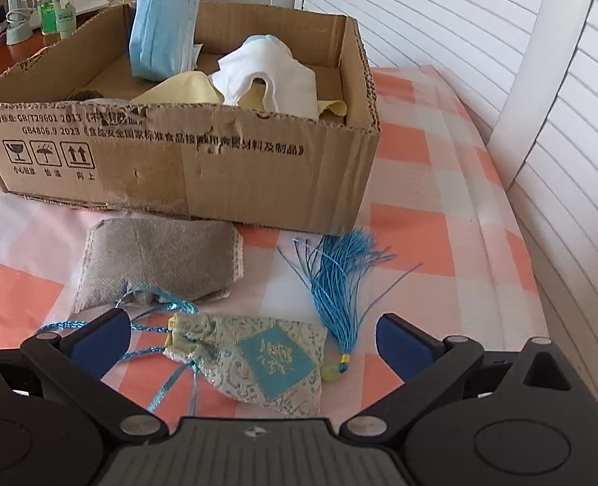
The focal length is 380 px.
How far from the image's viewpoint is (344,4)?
0.650m

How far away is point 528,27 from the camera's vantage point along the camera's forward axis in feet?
0.980

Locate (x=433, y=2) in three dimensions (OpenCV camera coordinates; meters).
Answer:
(0.193, -0.322, 0.426)

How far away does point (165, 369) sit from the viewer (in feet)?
0.542

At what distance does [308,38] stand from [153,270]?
300mm

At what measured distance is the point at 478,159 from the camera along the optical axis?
320 mm

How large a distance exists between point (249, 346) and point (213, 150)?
9.7 cm

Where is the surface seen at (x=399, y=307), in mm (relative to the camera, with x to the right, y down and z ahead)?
(55, 35, 204)

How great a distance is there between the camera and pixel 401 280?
0.215 metres

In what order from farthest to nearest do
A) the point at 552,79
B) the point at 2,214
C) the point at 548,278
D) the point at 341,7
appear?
the point at 341,7 → the point at 548,278 → the point at 552,79 → the point at 2,214

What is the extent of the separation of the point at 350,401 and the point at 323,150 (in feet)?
0.393

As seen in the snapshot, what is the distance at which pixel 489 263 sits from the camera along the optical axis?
0.234 m

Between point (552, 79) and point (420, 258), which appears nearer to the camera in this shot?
point (420, 258)

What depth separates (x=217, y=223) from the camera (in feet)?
0.725

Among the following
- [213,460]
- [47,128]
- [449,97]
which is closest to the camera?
[213,460]

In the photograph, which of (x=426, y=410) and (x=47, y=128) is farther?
(x=47, y=128)

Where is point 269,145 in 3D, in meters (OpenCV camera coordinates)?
(-0.014, -0.047, 0.182)

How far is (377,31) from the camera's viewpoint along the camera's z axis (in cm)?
57.1

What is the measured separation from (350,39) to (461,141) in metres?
0.141

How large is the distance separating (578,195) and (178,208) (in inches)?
12.50

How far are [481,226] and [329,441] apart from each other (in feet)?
0.802

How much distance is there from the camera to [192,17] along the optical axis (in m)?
0.301

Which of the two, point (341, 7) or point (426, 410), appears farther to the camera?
point (341, 7)
